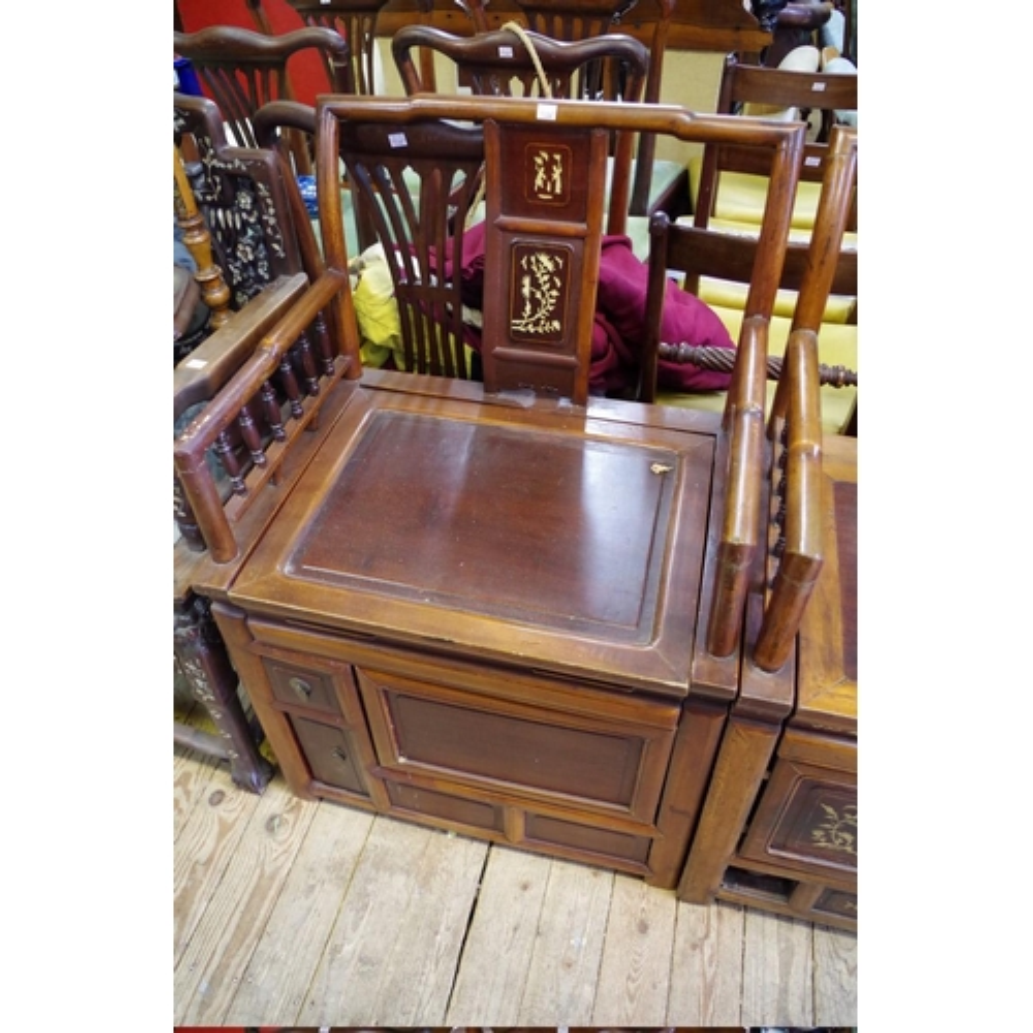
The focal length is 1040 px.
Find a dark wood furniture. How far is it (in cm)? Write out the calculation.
Pixel: (790, 670)
Edges: (771, 905), (839, 131)
Size in pixels = sqrt((839 - 771)**2 + (905 - 131)**2) = 777 px
Real size ~ 92.7 cm
Depth = focal length * real size / size in pixels = 1040 * 92.7 / 777 = 124.1 cm
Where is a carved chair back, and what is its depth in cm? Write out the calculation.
Pixel: (544, 211)
Edges: (321, 191), (784, 236)
Size in pixels = sqrt((784 - 321)**2 + (236 - 191)**2) = 465 px
Real size ~ 61.5 cm
Depth = focal length * real size / size in pixels = 1040 * 61.5 / 465 = 137.5 cm
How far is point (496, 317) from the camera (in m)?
1.472
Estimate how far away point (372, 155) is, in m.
1.417
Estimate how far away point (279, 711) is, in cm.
141.8
